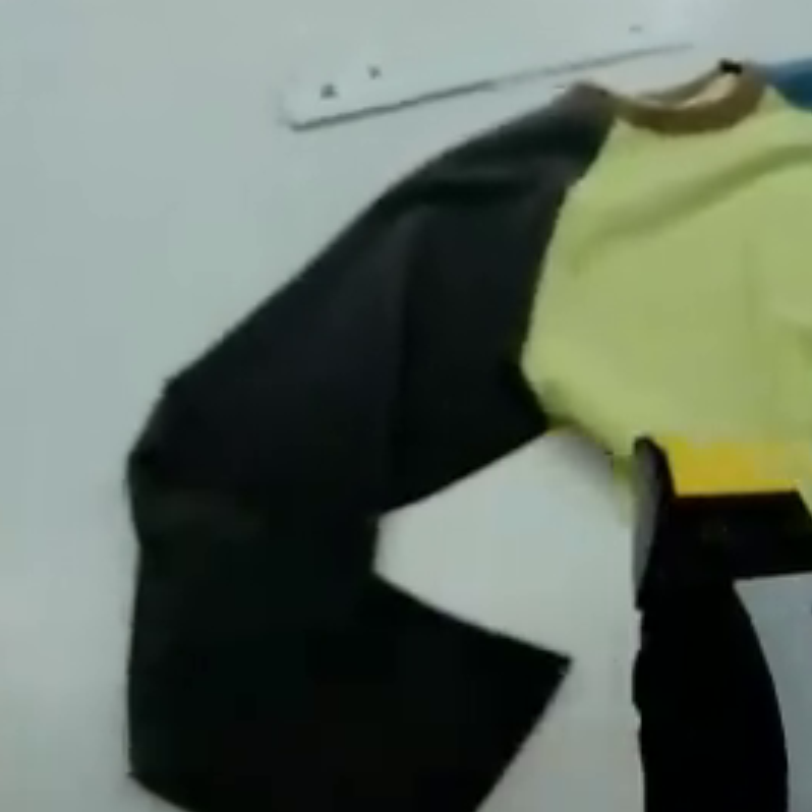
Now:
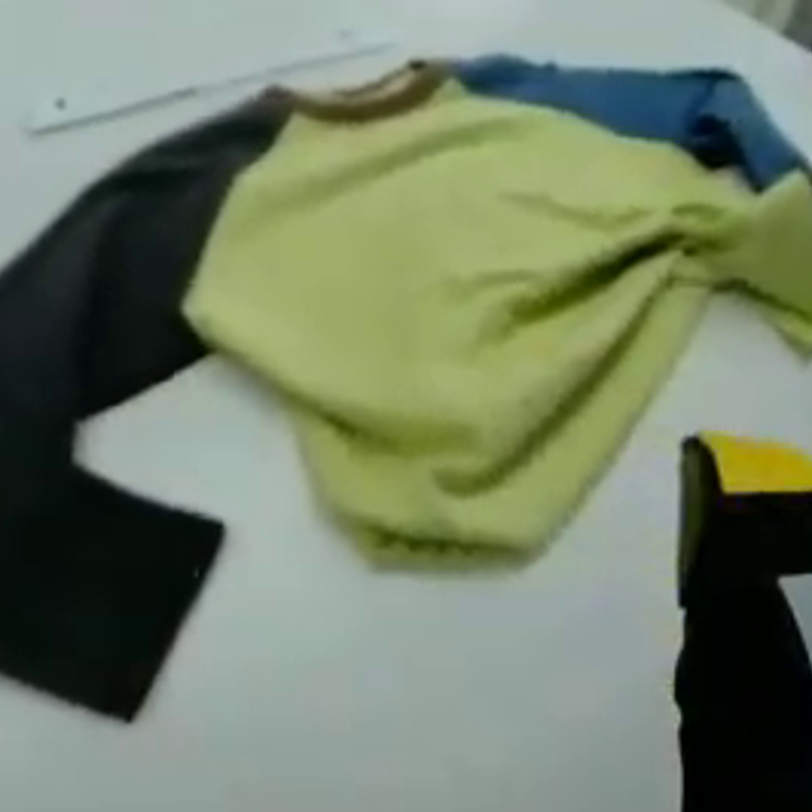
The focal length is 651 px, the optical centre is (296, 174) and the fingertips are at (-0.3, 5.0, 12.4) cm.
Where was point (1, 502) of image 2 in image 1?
[279, 623]
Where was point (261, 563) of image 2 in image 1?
[599, 708]
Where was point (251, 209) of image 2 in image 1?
[585, 235]
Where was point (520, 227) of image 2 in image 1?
out of view
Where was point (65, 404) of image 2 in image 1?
[366, 491]
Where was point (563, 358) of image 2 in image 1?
out of view
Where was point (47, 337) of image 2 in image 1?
[341, 397]
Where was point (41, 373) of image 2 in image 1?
[333, 447]
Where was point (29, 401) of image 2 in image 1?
[315, 484]
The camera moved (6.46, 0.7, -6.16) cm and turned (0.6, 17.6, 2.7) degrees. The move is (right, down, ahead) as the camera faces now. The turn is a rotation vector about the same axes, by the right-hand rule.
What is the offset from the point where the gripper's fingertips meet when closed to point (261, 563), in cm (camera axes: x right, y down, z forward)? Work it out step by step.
Same point in image 1: (599, 708)
Lens distortion: too large to triangulate
Depth ≈ 19.9 cm
Right of the camera ≈ -1.2 cm
Down from the camera ≈ 13.7 cm
Offset = (right, down, depth) - fingertips = (-1.2, 13.7, 19.9) - (-0.3, 5.0, 12.4) = (-0.9, 8.7, 7.5) cm
Between the fingers? no
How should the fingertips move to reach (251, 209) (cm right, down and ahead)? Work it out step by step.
Same point in image 1: (585, 235)
Lens distortion: too large to triangulate
Depth ≈ 34.2 cm
Right of the camera = (x - centre x) × depth / focal length = (251 - 296) × 34.2 / 651 = -2.4 cm
Down from the camera = (y - centre y) × depth / focal length = (209 - 174) × 34.2 / 651 = 1.8 cm
Offset = (right, down, depth) - fingertips = (-2.4, 1.8, 34.2) - (-0.3, 5.0, 12.4) = (-2.1, -3.2, 21.8) cm
Between the fingers? no
